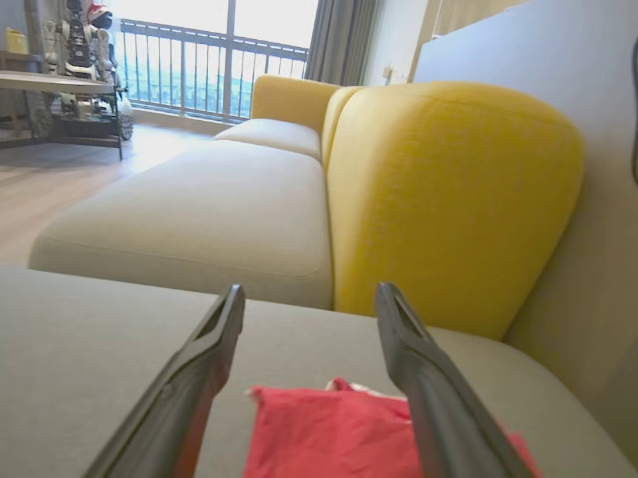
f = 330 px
- estimated depth of the garment @ (x=331, y=431): 0.191m
- farther object (the spot at pixel (x=561, y=387) | the spot at pixel (x=247, y=34)): the spot at pixel (x=247, y=34)
- Euclidean the garment @ (x=331, y=431)–the spot at pixel (x=492, y=228): 0.415m
- distance between the spot at pixel (x=204, y=297) and the spot at pixel (x=247, y=34): 3.903m
